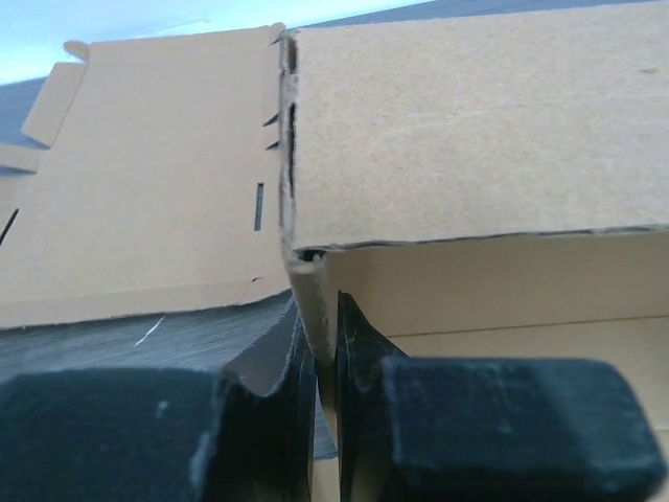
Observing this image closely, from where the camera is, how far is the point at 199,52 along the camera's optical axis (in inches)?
16.82

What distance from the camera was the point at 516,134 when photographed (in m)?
0.074

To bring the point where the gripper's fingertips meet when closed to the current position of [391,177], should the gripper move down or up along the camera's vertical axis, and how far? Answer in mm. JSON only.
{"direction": "up", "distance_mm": 31}

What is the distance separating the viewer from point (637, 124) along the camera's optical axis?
0.244 ft

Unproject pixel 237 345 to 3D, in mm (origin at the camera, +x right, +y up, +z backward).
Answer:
(-59, -56, -248)

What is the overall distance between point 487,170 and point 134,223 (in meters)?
0.292

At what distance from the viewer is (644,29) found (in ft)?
0.290

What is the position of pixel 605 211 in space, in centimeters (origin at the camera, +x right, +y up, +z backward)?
(4.4, 0.7, -6.6)

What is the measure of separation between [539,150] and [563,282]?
0.400 ft

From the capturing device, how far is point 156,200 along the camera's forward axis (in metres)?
0.315

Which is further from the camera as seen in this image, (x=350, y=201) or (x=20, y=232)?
(x=20, y=232)

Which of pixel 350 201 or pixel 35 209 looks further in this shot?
pixel 35 209

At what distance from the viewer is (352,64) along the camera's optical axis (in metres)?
0.084

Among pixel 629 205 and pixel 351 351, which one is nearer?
pixel 629 205

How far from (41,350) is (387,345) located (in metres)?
0.257

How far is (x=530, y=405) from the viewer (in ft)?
0.107

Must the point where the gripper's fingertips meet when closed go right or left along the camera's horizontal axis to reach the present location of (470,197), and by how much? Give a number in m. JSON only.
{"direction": "right", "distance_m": 0.026}

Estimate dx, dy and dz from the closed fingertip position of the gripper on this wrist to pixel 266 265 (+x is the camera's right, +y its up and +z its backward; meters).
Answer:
(-0.042, 0.010, -0.122)

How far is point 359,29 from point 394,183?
0.142ft

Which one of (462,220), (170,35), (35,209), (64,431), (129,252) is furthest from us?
(170,35)

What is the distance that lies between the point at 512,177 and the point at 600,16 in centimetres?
5.2

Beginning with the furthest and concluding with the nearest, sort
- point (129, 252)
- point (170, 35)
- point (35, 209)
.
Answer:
point (170, 35) > point (35, 209) > point (129, 252)

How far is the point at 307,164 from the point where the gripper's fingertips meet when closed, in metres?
0.085

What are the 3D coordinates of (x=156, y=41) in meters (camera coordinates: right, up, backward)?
(-0.196, 0.232, -0.445)

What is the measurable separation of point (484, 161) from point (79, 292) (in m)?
0.284

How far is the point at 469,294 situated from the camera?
0.597ft

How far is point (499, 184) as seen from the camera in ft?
0.225
